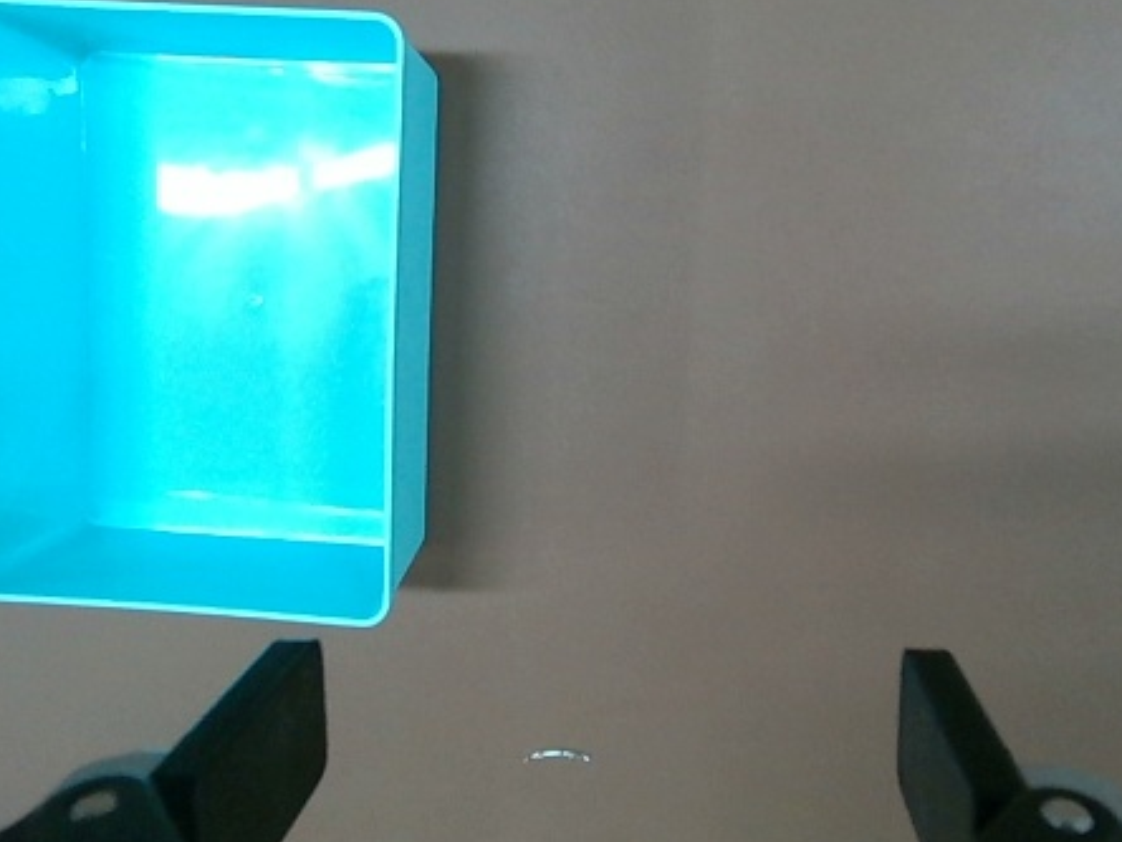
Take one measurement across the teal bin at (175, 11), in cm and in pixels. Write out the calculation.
True size ≈ 32.1 cm
Edges: (172, 610), (191, 6)
Apparent size = √((191 − 172)² + (610 − 6)²) = 604 px
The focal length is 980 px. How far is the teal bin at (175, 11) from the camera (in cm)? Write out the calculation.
Depth = focal length × true size ÷ apparent size = 980 × 32.1 ÷ 604 = 52.1 cm
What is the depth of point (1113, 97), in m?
0.581
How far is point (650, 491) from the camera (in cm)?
61.3
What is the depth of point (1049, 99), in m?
0.582
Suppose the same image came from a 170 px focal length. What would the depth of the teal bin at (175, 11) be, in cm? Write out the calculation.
Depth = focal length × true size ÷ apparent size = 170 × 32.1 ÷ 604 = 9.0 cm
